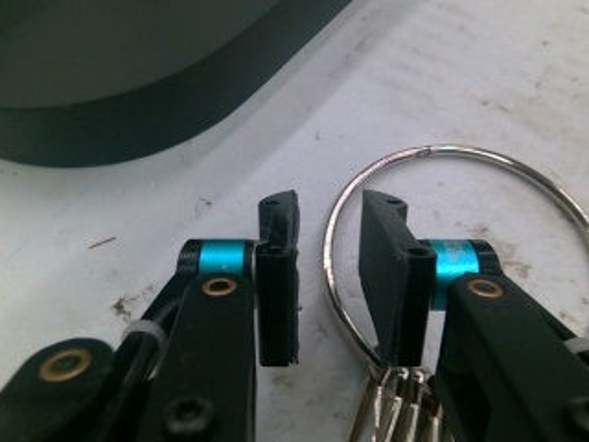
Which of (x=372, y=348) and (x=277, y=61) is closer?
(x=372, y=348)

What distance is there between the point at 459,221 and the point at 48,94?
156mm

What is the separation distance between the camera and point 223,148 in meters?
0.142

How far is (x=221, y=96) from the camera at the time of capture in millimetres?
138

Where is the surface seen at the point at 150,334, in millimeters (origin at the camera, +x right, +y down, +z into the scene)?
(-24, 19, 66)

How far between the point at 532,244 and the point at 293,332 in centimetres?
9.1

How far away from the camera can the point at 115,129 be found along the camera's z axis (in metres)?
0.124

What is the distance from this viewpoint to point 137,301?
0.118 m

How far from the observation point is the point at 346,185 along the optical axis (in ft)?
0.447

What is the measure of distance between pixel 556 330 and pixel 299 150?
0.098 metres

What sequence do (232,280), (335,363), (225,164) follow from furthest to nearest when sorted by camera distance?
(225,164)
(335,363)
(232,280)

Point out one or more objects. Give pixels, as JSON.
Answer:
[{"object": "ring", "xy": [470, 153]}]

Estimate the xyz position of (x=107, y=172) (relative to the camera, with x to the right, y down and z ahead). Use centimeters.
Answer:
(-6.4, -1.7, 13.7)

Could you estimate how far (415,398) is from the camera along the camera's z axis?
9.3 centimetres

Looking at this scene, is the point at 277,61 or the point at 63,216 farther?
the point at 277,61

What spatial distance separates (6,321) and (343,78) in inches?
5.53

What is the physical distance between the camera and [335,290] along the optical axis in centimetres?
12.0

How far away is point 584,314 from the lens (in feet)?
0.388
